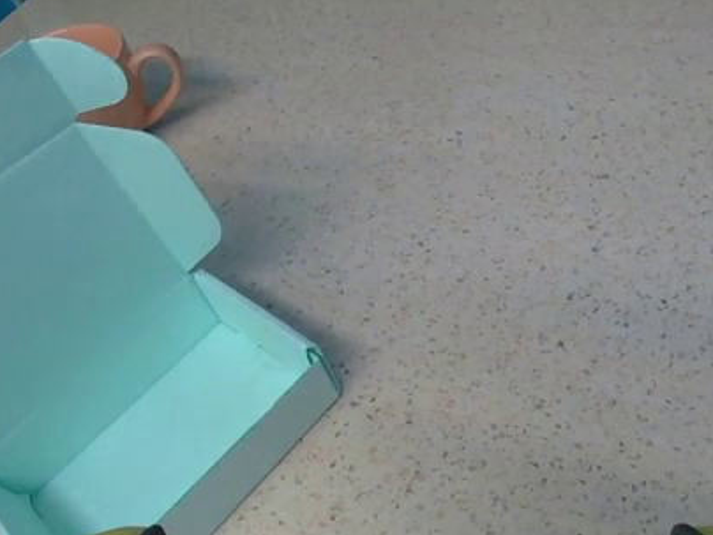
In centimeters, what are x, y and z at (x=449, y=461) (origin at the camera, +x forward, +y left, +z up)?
(32.0, -4.4, -9.2)

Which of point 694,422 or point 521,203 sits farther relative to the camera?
point 521,203

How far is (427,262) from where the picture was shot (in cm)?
41.0

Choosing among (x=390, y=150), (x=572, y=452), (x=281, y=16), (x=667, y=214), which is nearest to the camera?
(x=572, y=452)

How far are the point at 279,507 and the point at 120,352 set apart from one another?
0.122 meters

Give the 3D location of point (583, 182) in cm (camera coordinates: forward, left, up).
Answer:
(42.1, -14.0, 5.2)

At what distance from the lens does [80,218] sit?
343 millimetres

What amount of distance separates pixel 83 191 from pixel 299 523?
7.40 inches

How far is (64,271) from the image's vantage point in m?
0.344

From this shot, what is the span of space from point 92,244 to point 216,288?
0.065 metres

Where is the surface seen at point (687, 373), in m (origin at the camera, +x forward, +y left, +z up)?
(0.317, -0.159, -0.051)

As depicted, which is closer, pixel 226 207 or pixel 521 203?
pixel 521 203

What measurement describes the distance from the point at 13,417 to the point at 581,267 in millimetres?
303

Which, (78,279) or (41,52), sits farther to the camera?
(78,279)

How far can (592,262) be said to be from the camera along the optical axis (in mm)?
378

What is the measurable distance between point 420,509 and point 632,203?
21.8cm

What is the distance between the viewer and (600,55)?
502 millimetres

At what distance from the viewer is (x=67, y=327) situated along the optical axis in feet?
1.155

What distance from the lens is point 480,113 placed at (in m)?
0.491

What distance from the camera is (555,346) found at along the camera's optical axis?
13.66 inches

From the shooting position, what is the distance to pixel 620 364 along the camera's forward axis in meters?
0.331

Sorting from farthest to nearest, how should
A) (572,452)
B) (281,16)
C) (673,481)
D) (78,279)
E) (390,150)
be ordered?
(281,16) > (390,150) > (78,279) > (572,452) > (673,481)

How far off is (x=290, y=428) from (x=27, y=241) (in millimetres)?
150
